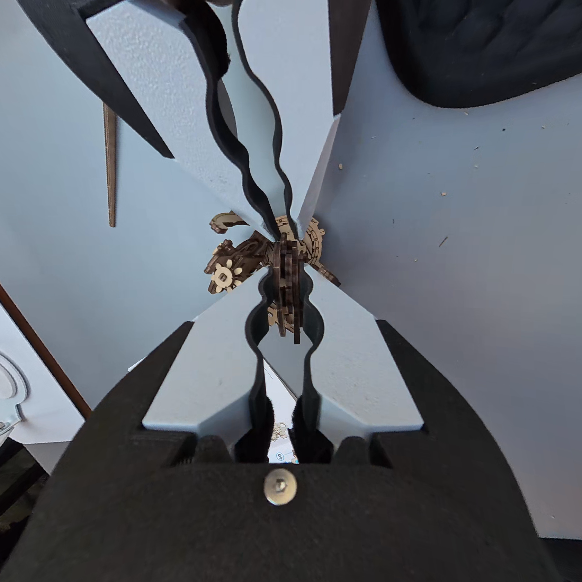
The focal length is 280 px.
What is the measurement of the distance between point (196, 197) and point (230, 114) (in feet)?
0.250

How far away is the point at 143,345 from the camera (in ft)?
0.889

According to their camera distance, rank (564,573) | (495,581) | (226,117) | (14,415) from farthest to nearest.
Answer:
(14,415), (564,573), (226,117), (495,581)

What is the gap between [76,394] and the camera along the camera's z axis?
32.7 cm

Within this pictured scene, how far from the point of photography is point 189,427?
0.064m

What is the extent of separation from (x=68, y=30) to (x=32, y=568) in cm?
12.1

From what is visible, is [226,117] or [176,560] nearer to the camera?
[176,560]

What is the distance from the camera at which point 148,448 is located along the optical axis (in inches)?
2.35

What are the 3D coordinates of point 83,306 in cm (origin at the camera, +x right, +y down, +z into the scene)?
(-20.0, 1.5, 26.8)

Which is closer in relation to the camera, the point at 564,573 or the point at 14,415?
the point at 564,573

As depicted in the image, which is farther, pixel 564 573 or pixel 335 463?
pixel 564 573

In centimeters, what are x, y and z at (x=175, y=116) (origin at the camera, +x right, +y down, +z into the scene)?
(-3.9, -5.9, 9.3)

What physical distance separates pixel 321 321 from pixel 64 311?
0.296m

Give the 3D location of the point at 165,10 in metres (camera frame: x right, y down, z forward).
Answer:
(-0.035, -0.078, 0.078)

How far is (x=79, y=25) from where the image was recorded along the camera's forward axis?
7.5 centimetres

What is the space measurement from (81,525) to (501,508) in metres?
0.074

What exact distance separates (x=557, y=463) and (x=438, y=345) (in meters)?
0.143

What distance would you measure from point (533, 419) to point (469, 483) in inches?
8.94

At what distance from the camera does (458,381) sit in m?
0.214

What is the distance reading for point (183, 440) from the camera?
0.200 feet

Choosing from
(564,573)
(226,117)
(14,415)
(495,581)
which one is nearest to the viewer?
(495,581)

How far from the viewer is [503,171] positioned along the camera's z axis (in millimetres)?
158

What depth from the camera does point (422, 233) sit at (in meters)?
0.180
